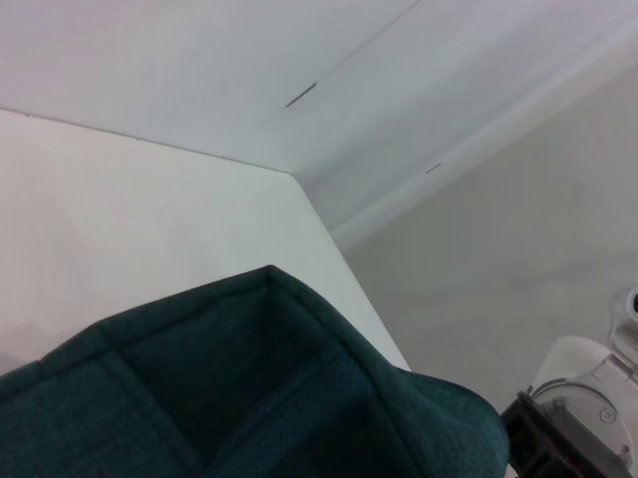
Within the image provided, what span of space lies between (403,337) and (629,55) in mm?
858

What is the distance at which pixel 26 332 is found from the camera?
36.3cm

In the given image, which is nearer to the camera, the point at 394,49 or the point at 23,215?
the point at 23,215

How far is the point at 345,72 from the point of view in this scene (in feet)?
2.190

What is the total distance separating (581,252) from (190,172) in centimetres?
115.0

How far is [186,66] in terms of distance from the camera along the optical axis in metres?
0.512

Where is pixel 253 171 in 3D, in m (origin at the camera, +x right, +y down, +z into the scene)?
(-0.077, -0.092, 0.794)

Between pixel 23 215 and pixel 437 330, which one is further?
pixel 437 330

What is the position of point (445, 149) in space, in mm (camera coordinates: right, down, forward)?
(262, -182, 1204)

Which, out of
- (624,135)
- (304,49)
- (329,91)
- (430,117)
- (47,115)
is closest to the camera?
(47,115)

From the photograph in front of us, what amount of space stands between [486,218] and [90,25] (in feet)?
4.141

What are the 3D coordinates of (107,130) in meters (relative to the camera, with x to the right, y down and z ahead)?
(-0.184, -0.099, 0.548)

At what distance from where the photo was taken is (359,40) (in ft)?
2.021

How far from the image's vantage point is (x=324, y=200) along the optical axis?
1.119 meters

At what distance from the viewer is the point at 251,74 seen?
0.575 meters

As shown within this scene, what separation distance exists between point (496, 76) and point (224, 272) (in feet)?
1.885

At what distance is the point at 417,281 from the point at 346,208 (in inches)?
17.69

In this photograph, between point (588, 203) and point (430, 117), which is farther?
point (588, 203)

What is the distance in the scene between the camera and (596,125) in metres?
1.419

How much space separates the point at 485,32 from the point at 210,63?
39.3cm

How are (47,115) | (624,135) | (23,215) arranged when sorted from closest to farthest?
(23,215), (47,115), (624,135)

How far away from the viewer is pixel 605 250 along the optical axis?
1.471 metres

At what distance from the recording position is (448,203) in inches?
60.89
